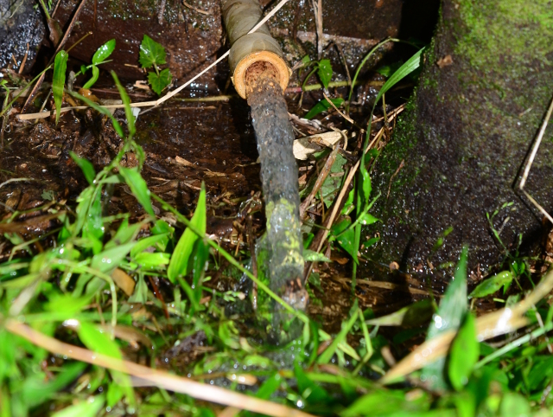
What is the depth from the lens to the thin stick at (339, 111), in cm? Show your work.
Edge pixels: (322, 94), (354, 125)
Physical size parallel to the image plane ≈ 5.0 cm
Size in the image = √((354 − 322)² + (125 − 94)²) = 45 px
Focal length ≈ 880 px
Distance from the camera = focal length × physical size ÷ size in the image = 880 × 5.0 ÷ 45 = 97.8 cm
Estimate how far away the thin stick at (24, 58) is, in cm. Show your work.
Edge pixels: (29, 43), (19, 74)
Physical size parallel to the image plane ≈ 4.1 cm
Size in the image = √((29 − 19)² + (74 − 43)²) = 33 px
Distance from the camera = focal length × physical size ÷ size in the image = 880 × 4.1 ÷ 33 = 109.3 cm
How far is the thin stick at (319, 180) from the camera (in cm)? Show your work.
Edge pixels: (339, 144), (300, 215)
Physical size parallel to the image plane ≈ 8.6 cm
Size in the image = √((339 − 300)² + (215 − 144)²) = 81 px
Distance from the camera = focal length × physical size ÷ size in the image = 880 × 8.6 ÷ 81 = 93.4 cm
